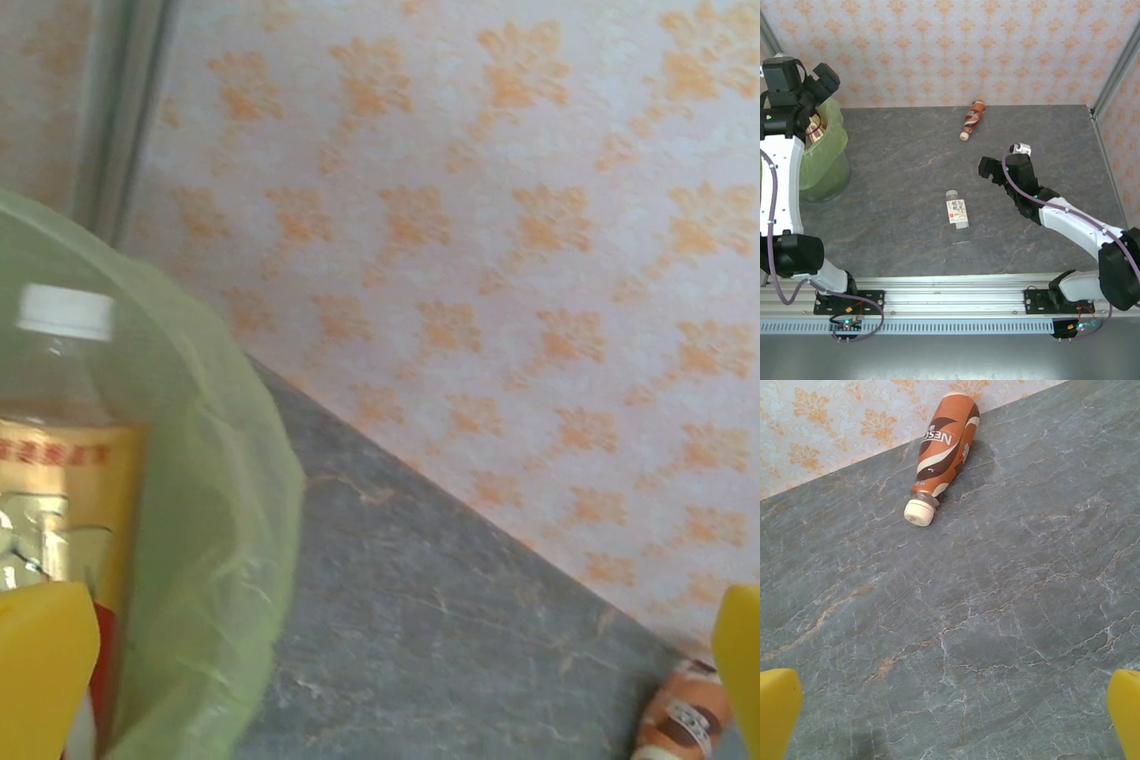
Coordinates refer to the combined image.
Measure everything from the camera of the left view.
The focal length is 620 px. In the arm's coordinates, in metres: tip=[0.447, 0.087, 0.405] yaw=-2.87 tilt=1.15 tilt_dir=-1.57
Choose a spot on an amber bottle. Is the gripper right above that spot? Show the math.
Amber bottle: pixel (32, 491)
Where the gripper would land: (201, 706)
Error right in the picture ≈ -0.060 m
Error up in the picture ≈ 0.060 m
Picture right, in the arm's axes = (cos(yaw), sin(yaw)) = (cos(-2.87), sin(-2.87)) = (-0.963, -0.268)
Picture up, in the arm's axes = (-sin(yaw), cos(yaw)) = (0.268, -0.963)
Move = error right · picture right + error up · picture up = -0.060 · (-0.963, -0.268) + 0.060 · (0.268, -0.963) = (0.074, -0.042) m
Target = tip + move = (0.447, 0.087) + (0.074, -0.042) = (0.521, 0.045) m
Distance to move = √(0.074² + (-0.042)²) = 0.085 m
Lined up (within 0.02 m)? 0.085 ≥ 0.02, so no
